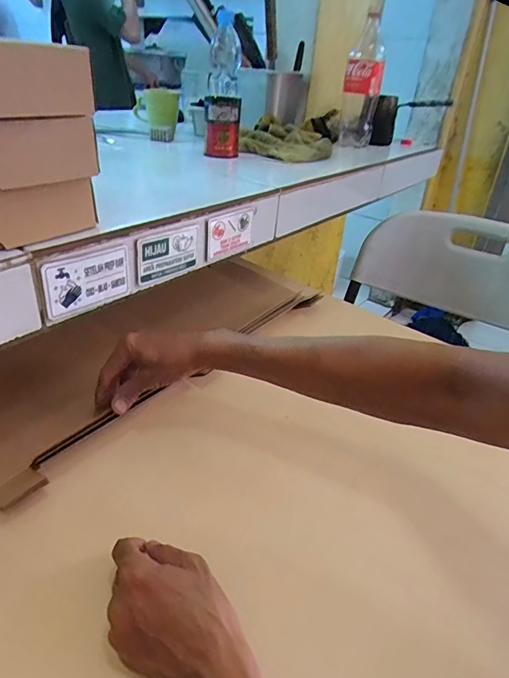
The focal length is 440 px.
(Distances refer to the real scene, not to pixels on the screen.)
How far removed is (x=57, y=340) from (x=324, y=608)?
0.528 metres

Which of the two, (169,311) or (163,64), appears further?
(163,64)

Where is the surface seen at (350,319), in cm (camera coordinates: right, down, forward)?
(16.8, -3.3, 78.5)

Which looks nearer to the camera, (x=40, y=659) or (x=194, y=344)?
(x=40, y=659)

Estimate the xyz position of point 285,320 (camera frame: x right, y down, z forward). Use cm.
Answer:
(5.4, -3.2, 78.1)

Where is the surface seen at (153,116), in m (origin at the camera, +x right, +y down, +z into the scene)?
(-0.236, -0.517, 1.043)

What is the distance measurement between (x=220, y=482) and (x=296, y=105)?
897 millimetres

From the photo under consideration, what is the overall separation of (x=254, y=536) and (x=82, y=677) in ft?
0.611

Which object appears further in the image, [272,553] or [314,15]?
[314,15]

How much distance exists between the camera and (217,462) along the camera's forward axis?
1.671ft

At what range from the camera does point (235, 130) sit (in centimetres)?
83.0

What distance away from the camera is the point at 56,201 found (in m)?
0.419

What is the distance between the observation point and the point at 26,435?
50.8 centimetres

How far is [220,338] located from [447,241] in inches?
29.44

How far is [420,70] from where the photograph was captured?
190.6 centimetres

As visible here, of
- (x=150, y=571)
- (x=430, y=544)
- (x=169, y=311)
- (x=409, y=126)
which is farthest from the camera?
(x=409, y=126)

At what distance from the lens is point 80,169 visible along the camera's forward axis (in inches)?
16.42

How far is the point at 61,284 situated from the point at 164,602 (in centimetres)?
29.5

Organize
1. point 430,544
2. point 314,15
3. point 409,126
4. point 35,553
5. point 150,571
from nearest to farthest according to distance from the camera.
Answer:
point 150,571 → point 35,553 → point 430,544 → point 314,15 → point 409,126

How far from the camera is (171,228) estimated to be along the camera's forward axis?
52.0 cm

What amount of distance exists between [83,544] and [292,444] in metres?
0.251

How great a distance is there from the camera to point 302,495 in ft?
1.604

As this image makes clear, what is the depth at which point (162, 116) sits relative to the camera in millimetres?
1033
